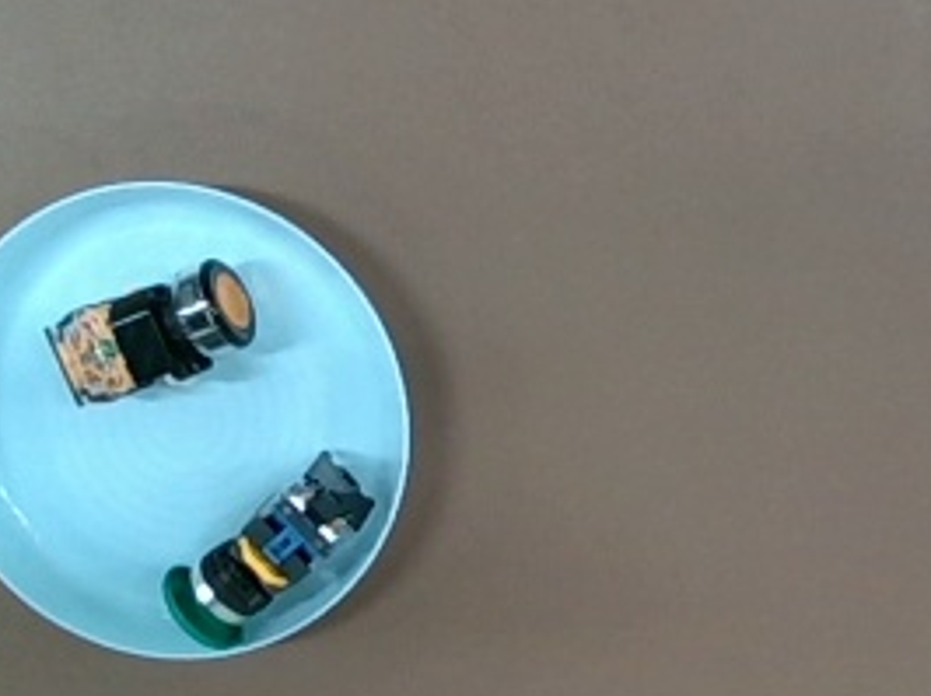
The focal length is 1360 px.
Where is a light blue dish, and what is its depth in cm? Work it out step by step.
Location: (78, 501)
Endpoints: (169, 183), (169, 655)
Span in the image = 655 - 183 = 472 px
Physical span ~ 18.2 cm
Depth = focal length * physical span / span in the image = 1360 * 18.2 / 472 = 52.4 cm
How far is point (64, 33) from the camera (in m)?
0.510
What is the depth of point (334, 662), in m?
0.541
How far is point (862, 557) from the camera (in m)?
0.523
